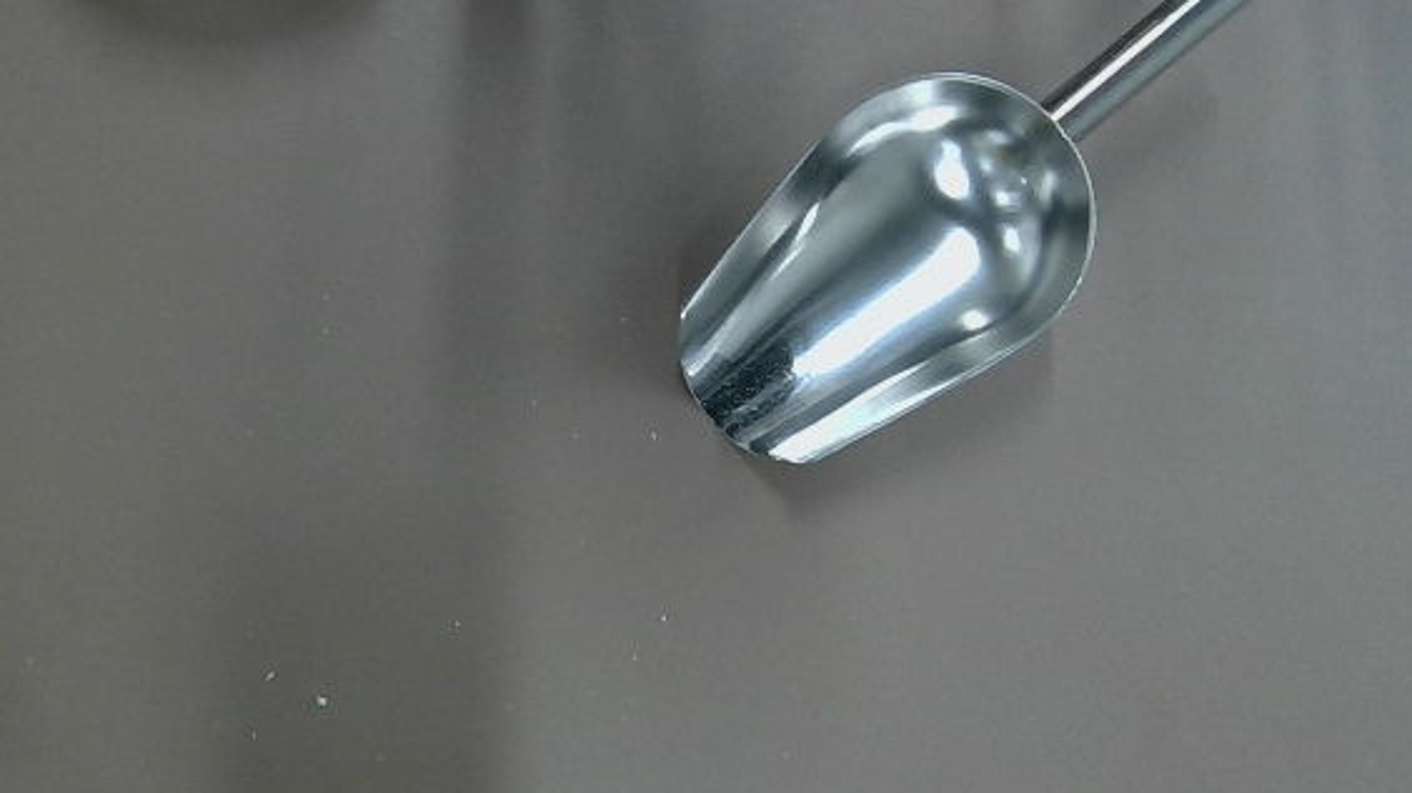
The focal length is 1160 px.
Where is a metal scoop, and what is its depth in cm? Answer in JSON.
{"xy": [925, 241], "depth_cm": 39.7}
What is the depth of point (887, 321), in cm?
39.4
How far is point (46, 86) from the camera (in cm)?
42.0
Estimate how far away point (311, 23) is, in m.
0.427
